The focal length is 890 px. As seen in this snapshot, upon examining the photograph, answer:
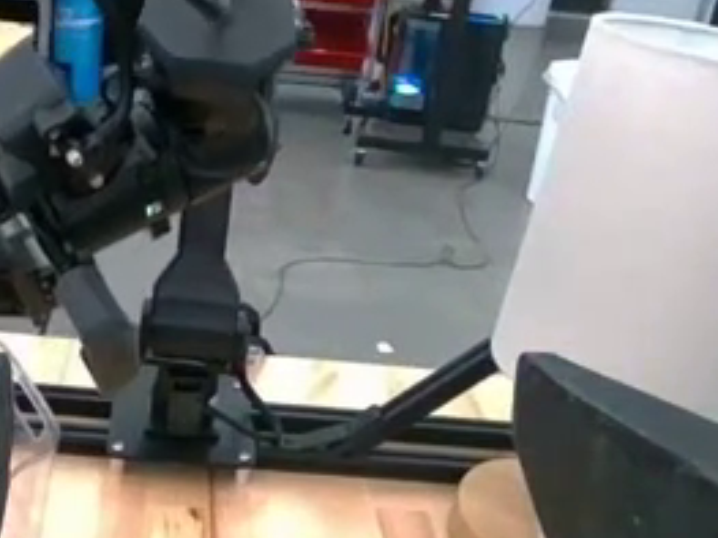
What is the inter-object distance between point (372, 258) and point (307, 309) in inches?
21.06

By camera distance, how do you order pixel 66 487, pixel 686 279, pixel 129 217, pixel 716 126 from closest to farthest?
pixel 129 217, pixel 716 126, pixel 686 279, pixel 66 487

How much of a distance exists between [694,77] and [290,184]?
347.1cm

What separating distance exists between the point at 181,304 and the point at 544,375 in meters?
0.601

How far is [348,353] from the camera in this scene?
2719mm

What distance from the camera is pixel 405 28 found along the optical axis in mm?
4363

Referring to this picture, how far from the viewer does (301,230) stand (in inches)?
137.60

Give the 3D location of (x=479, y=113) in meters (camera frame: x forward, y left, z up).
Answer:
(4.487, -0.563, 0.765)

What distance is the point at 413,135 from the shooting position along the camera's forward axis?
4.568 metres

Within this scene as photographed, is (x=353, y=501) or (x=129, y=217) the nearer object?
(x=129, y=217)

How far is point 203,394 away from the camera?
74.3 cm

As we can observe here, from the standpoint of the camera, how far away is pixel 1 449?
93 millimetres

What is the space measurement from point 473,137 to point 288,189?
3.823 ft

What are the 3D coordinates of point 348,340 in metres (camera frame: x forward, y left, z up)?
(2.804, 0.046, -0.220)

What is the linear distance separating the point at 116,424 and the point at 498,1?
176.47 inches

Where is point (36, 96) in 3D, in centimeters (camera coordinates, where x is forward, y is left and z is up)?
(37.8, 14.5, 7.8)

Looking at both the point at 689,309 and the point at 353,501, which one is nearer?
the point at 689,309

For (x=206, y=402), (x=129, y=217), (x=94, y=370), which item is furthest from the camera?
(x=206, y=402)

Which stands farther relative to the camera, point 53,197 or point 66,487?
point 66,487

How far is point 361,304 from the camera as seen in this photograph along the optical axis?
9.959 feet

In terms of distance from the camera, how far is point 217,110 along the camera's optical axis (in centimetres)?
38.6

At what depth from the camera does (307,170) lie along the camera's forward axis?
4.126 metres

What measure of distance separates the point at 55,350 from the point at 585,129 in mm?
555
